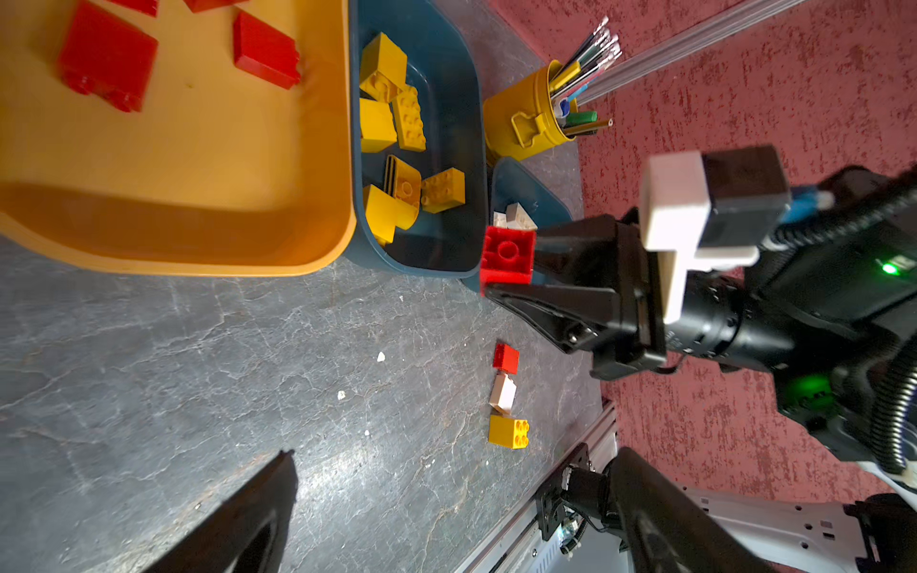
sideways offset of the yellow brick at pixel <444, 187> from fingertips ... 0.007 m to the left
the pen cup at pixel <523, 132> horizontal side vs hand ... right
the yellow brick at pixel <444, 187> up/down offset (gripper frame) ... 0.020 m up
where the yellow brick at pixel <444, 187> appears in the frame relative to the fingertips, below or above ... above
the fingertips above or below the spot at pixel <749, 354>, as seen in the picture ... below
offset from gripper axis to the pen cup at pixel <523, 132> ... 0.093 m to the right and 0.065 m up
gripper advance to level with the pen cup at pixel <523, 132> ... 0.387 m
